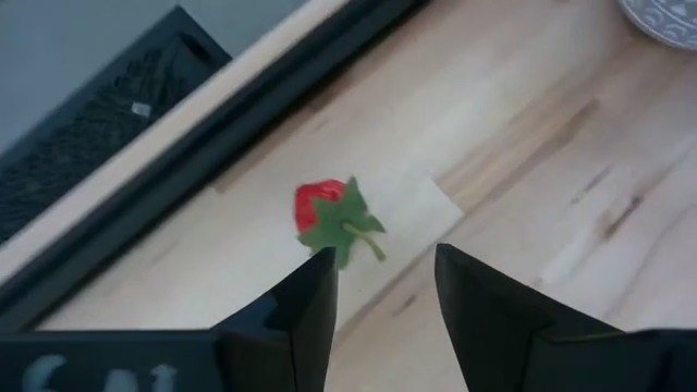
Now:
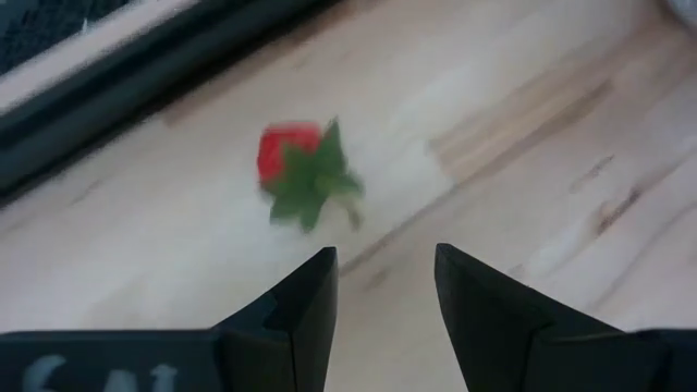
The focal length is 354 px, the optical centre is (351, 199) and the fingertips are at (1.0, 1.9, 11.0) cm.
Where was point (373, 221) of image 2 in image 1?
[396, 253]
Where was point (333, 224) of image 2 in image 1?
[362, 259]
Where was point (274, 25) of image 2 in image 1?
[295, 101]
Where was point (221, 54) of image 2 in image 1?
[256, 132]
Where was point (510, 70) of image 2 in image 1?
[501, 104]
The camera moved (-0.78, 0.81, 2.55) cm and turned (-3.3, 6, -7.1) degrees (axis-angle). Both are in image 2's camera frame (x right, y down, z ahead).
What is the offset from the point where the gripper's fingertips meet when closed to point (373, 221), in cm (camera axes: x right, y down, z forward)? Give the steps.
Match in image 1: (396, 253)
Lens distortion: small
With the camera's turn undone = (396, 253) rotated by (3.3, -6, 7.1) degrees = (353, 235)
Disparity in x = 353 - 373 = -20 px
Pixels from centre = 353 - 351 = 2 px
Depth = (focal length * move right - pixels from centre * move ahead) / disparity = (354 * (-0.78) - 2 * 2.55) / (-20) = (-276.12 - 5.1) / (-20) = -281.22 / (-20) = 14.1 cm
Right of the camera = (x - centre x) * depth / focal length = (373 - 351) * 14.1 / 354 = 0.9 cm
Down from the camera = (y - centre y) * depth / focal length = (221 - 199) * 14.1 / 354 = 0.9 cm
Offset = (right, down, depth) - fingertips = (0.9, 0.9, 14.1) - (1.0, 1.9, 11.0) = (-0.1, -1.0, 3.1) cm
Between the fingers? no
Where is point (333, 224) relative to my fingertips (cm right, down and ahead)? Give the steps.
Match in image 1: (362, 259)
Lens distortion: small
With the camera's turn undone = (362, 259) rotated by (3.3, -6, 7.1) degrees = (319, 237)
Disparity in x = 319 - 333 = -14 px
Pixels from centre = 319 - 351 = -32 px
Depth = (focal length * move right - pixels from centre * move ahead) / disparity = (354 * (-0.78) - (-32) * 2.55) / (-14) = (-276.12 - (-81.6)) / (-14) = -194.52 / (-14) = 13.9 cm
Right of the camera = (x - centre x) * depth / focal length = (333 - 351) * 13.9 / 354 = -0.7 cm
Down from the camera = (y - centre y) * depth / focal length = (224 - 199) * 13.9 / 354 = 1.0 cm
Offset = (right, down, depth) - fingertips = (-0.7, 1.0, 13.9) - (1.0, 1.9, 11.0) = (-1.7, -0.9, 2.9) cm
Between the fingers? no
